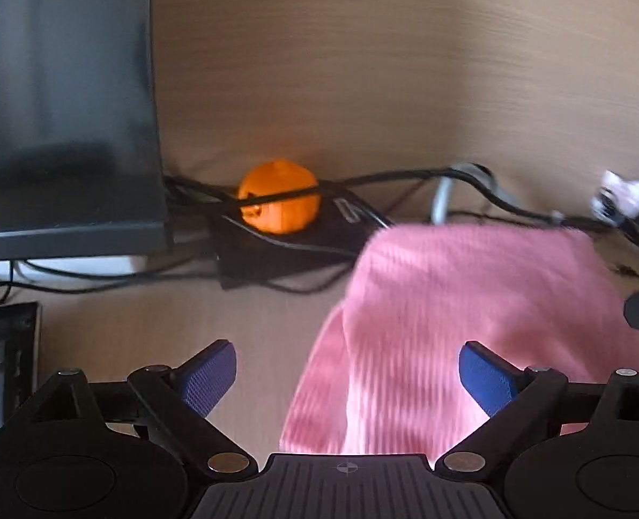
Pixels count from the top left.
- the spot at (345, 274) distance to camera: 29 centimeters.
- distant one of the spot at (621, 167), the spot at (151, 325): The spot at (621, 167).
- more remote of the spot at (632, 456) and the spot at (460, 416): The spot at (460, 416).
